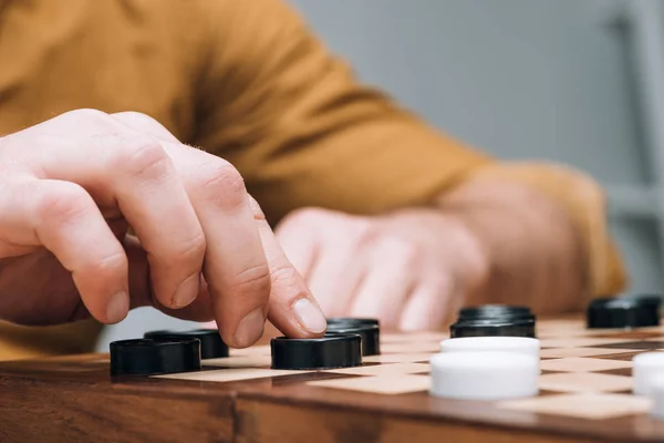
Tip to tip, the stack of white checkers at (485, 368) measures about 30mm.
The range from the camera to the stack of white checkers at (485, 368) is 400mm.
